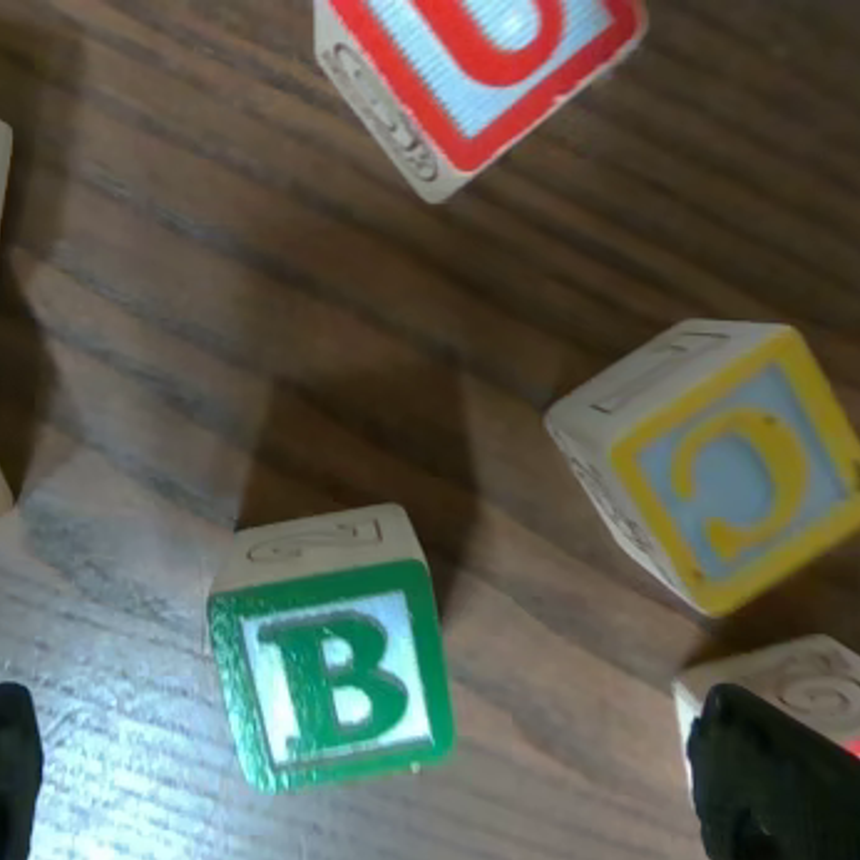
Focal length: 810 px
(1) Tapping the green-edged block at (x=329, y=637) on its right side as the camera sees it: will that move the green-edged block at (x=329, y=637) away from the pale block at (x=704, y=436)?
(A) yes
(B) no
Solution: A
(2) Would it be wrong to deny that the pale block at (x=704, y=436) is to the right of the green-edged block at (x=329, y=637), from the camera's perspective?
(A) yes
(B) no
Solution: A
